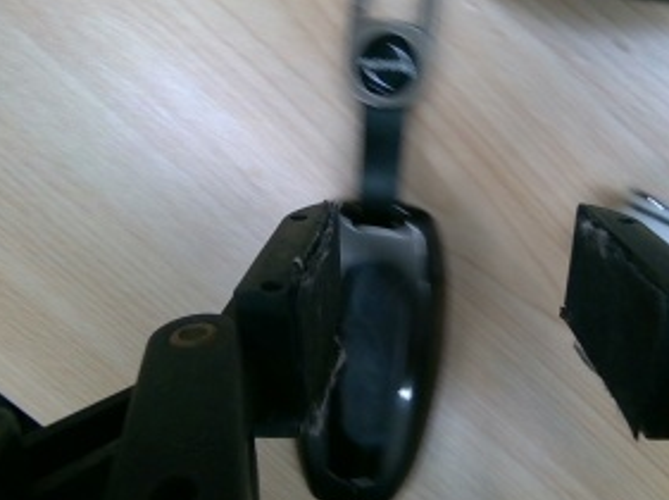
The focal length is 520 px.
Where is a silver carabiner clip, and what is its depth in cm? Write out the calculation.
Location: (391, 41)
Endpoints: (352, 19), (433, 28)
Size in the image = √((433 − 352)² + (28 − 19)²) = 81 px
True size ≈ 2.1 cm
Depth = focal length × true size ÷ size in the image = 520 × 2.1 ÷ 81 = 13.5 cm
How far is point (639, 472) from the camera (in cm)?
15.6
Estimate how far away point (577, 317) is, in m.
0.103
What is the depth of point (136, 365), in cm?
15.4
